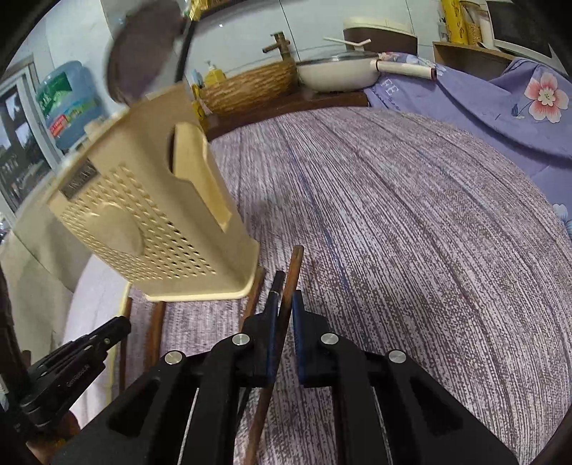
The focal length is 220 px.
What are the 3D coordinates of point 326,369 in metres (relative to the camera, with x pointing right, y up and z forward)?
(0.014, -0.043, 0.063)

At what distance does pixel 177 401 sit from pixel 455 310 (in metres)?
0.162

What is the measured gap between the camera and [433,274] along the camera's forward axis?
0.440 feet

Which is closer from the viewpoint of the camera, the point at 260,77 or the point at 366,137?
the point at 366,137

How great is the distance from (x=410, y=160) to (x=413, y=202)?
87 mm

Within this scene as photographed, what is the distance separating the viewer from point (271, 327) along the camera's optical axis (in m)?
0.085

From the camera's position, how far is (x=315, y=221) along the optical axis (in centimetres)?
20.6

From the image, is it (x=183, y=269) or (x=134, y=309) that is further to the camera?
(x=134, y=309)

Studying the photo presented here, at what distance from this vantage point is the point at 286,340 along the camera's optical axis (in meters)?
0.138

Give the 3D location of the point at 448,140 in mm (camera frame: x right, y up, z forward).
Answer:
(250, 154, 244)

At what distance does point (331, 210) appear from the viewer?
210mm

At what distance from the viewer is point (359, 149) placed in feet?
0.913

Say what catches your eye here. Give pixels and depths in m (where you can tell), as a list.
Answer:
- black chopstick (272, 289)
- brown chopstick (294, 268): 0.139 m
- floral cloth (500, 104)
- white pan (339, 72): 0.478 m

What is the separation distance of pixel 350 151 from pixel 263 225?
16.7 cm

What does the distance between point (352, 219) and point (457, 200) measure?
0.384 feet

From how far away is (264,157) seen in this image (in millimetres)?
333

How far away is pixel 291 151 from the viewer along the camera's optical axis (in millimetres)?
325

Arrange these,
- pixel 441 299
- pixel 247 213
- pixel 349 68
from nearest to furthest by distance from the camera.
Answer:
pixel 441 299, pixel 247 213, pixel 349 68
